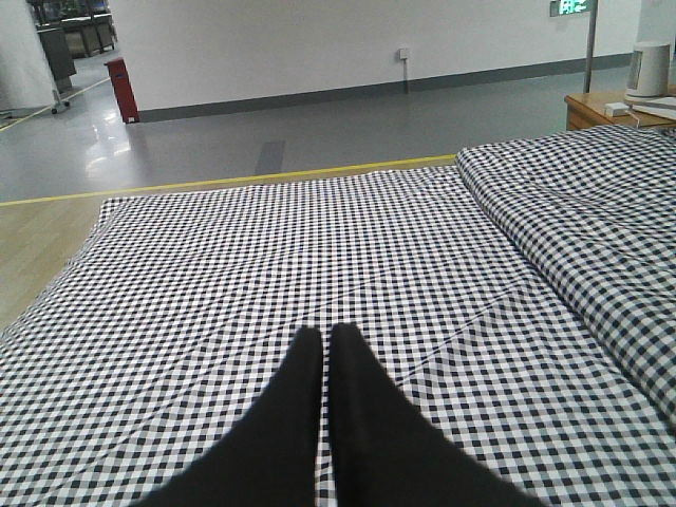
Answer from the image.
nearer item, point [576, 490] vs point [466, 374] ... point [576, 490]
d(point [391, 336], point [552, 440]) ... 0.280 meters
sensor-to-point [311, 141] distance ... 3.696 meters
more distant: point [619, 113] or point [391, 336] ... point [619, 113]
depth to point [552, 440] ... 0.621 meters
